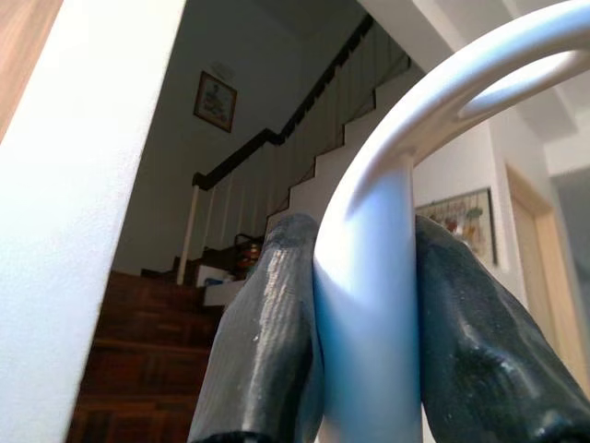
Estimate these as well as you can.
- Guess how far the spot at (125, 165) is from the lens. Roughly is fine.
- 55 cm from the camera.
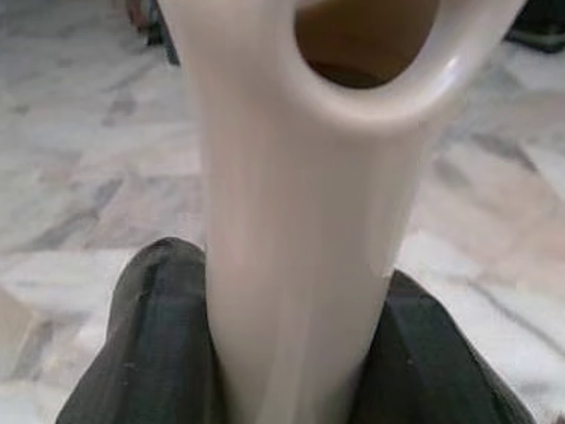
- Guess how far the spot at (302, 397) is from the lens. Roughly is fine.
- 7 cm from the camera.
